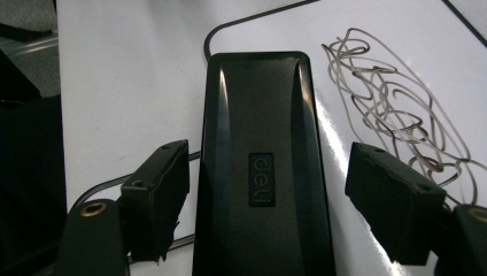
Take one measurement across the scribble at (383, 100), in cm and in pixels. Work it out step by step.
Real span ≈ 10.0 cm
Edges: (339, 38), (445, 185)
Span in the image = √((445 − 339)² + (185 − 38)²) = 181 px
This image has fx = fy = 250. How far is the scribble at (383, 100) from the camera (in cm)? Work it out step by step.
Distance = focal length × real span / span in the image = 250 × 10.0 / 181 = 13.8 cm
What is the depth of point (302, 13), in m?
0.168
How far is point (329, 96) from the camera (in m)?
0.141
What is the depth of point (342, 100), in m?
0.140
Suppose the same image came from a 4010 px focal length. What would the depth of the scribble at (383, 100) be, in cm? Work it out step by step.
Distance = focal length × real span / span in the image = 4010 × 10.0 / 181 = 221.5 cm
